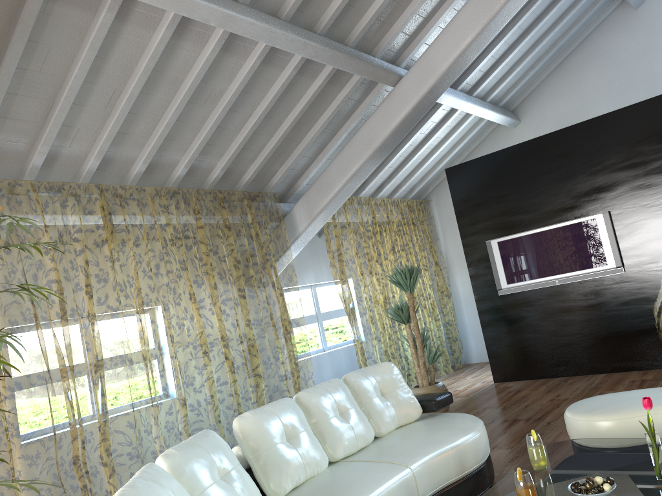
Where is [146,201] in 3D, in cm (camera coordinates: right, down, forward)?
(-318, -81, 988)

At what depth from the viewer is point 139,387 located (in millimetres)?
8898

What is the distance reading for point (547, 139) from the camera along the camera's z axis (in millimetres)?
6198

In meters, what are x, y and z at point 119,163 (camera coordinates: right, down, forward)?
(-1.74, -0.70, 4.72)

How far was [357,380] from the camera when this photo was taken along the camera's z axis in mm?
3646

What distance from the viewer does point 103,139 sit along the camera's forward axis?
4325mm

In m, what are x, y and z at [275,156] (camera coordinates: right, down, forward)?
(-0.57, -0.94, 5.88)

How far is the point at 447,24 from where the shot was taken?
5135 mm

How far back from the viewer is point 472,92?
276 inches

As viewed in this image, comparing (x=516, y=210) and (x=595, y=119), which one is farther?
(x=516, y=210)

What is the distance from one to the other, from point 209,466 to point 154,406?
6.93 m

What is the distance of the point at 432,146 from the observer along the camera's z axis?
7.74m

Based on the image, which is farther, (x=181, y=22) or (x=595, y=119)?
(x=595, y=119)

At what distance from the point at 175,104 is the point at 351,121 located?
215 cm

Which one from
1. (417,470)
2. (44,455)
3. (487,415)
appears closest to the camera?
(417,470)

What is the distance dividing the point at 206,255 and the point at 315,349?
7472mm

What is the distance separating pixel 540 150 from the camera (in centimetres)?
624

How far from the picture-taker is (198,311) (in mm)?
13923

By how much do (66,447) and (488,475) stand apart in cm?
706

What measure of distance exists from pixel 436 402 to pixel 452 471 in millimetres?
715

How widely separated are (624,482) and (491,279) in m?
4.44

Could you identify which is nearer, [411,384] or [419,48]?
[419,48]

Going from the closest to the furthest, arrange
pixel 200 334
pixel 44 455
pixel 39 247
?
1. pixel 44 455
2. pixel 39 247
3. pixel 200 334
